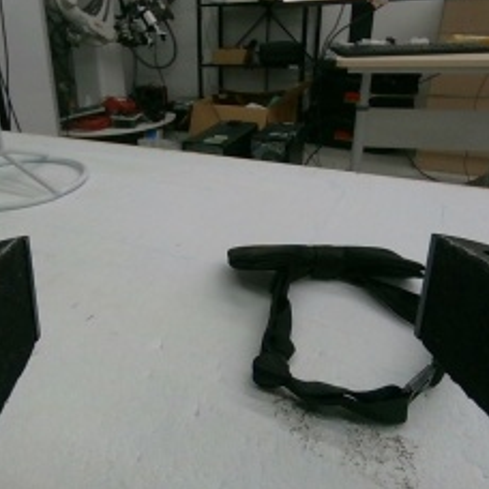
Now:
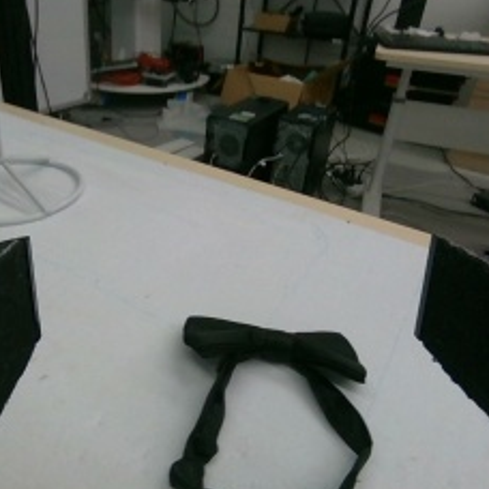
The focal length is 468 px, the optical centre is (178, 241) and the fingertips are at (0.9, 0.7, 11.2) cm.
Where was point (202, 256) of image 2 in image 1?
[225, 209]
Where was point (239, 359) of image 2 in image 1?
[291, 277]
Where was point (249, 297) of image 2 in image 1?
[283, 234]
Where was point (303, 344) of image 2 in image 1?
[354, 254]
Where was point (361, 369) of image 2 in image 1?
[419, 265]
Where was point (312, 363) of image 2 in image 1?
[366, 271]
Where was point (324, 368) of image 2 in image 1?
[379, 275]
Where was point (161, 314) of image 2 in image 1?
[198, 256]
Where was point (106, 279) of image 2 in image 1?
[132, 237]
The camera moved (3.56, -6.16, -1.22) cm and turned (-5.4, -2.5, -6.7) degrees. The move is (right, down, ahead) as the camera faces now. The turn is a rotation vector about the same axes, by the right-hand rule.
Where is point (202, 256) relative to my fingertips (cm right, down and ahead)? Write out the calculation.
Match in image 1: (225, 209)
Lens distortion: small
Without the rotation = (225, 209) rotated by (5.4, 2.5, 6.7) degrees = (252, 171)
Shift in y = 171 − 256 = -85 px
Pixels from centre = 171 − 241 = -70 px
Depth = (focal length × move down − pixels from centre × move ahead) ÷ shift = (468 × (-6.16) − (-70) × (-1.22)) ÷ (-85) = (-2882.88 − 85.4) ÷ (-85) = -2968.28 ÷ (-85) = 34.9 cm
Right of the camera = (x − centre x) × depth ÷ focal length = (202 − 178) × 34.9 ÷ 468 = 1.8 cm
Down from the camera = (y − centre y) × depth ÷ focal length = (256 − 241) × 34.9 ÷ 468 = 1.1 cm
From the fingertips = (right, down, depth) − fingertips = (1.8, 1.1, 34.9) − (0.9, 0.7, 11.2) = (0.9, 0.4, 23.7) cm
If I closed now, would that point be between the fingertips? no
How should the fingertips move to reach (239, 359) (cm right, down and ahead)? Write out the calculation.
Match in image 1: (291, 277)
Lens distortion: small
Without the rotation = (291, 277) rotated by (5.4, 2.5, 6.7) degrees = (310, 247)
Shift in y = 247 − 359 = -112 px
Pixels from centre = 247 − 241 = 6 px
Depth = (focal length × move down − pixels from centre × move ahead) ÷ shift = (468 × (-6.16) − 6 × (-1.22)) ÷ (-112) = (-2882.88 − (-7.32)) ÷ (-112) = -2875.56 ÷ (-112) = 25.7 cm
Right of the camera = (x − centre x) × depth ÷ focal length = (239 − 178) × 25.7 ÷ 468 = 3.3 cm
Down from the camera = (y − centre y) × depth ÷ focal length = (359 − 241) × 25.7 ÷ 468 = 6.5 cm
From the fingertips = (right, down, depth) − fingertips = (3.3, 6.5, 25.7) − (0.9, 0.7, 11.2) = (2.4, 5.8, 14.5) cm
If I closed now, would that point be between the fingertips? no
